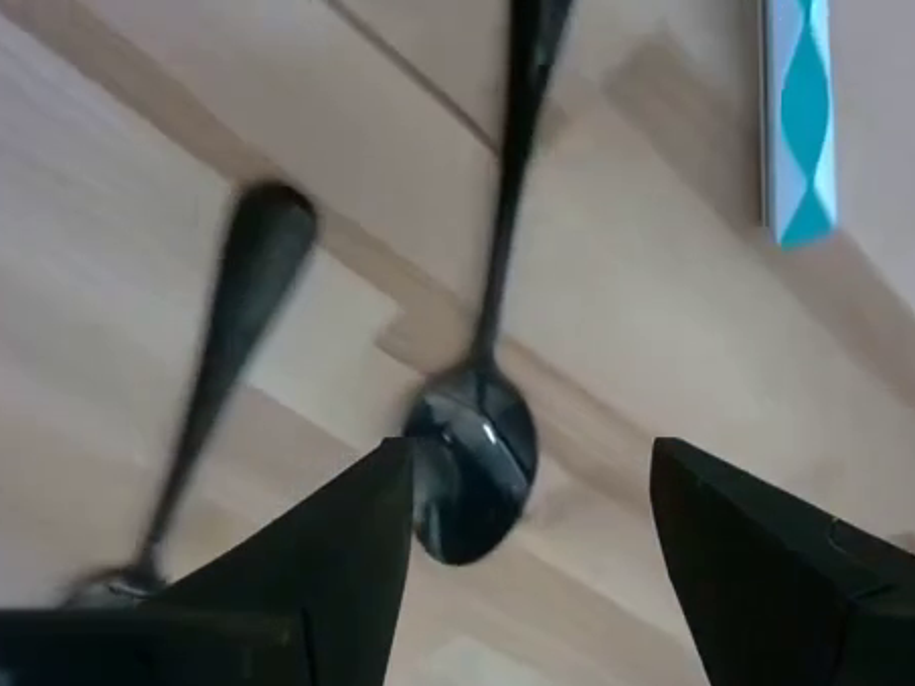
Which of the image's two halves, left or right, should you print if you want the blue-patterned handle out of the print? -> left
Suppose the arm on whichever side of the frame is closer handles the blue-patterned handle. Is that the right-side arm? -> yes
